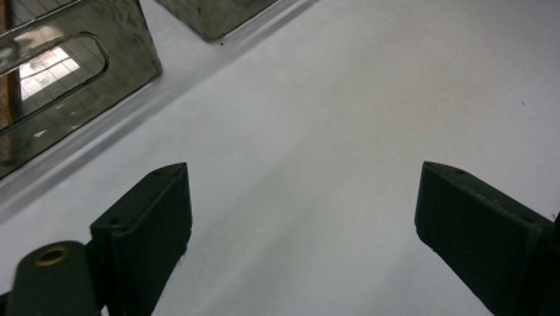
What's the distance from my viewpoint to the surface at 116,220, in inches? Its depth is about 2.6 in.
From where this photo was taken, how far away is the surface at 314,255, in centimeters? Roughly 18.0 cm from the viewpoint.
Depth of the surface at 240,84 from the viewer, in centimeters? It's 22.7 cm away.
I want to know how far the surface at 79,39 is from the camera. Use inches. Close to 6.2 in.
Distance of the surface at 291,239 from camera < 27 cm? Yes
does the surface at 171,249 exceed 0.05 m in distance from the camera Yes
